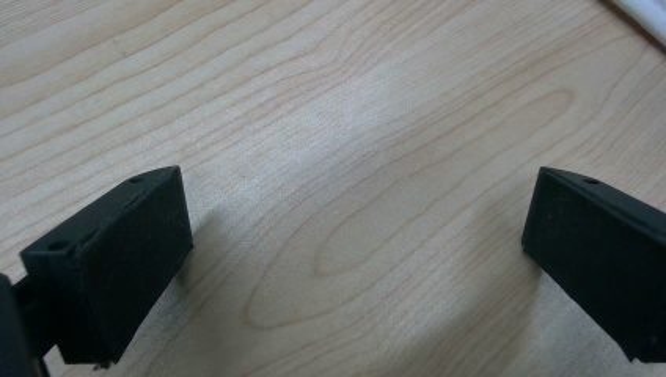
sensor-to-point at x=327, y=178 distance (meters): 0.10
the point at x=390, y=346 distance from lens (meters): 0.09
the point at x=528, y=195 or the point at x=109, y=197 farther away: point at x=528, y=195
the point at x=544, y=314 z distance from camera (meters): 0.09
